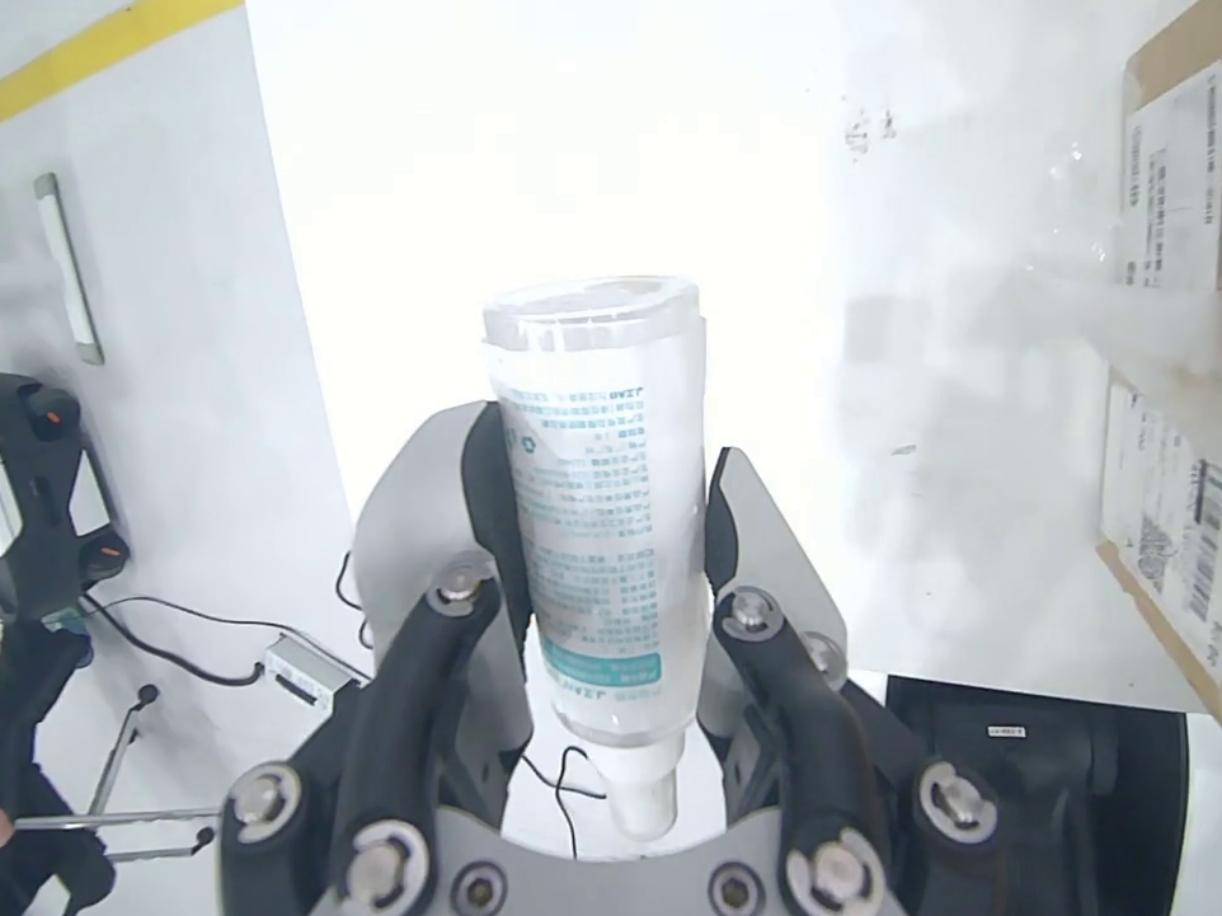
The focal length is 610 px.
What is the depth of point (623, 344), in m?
0.099
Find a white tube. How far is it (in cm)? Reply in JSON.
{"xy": [595, 367], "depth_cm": 10.0}
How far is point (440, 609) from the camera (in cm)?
8.8
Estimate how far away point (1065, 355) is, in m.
0.297
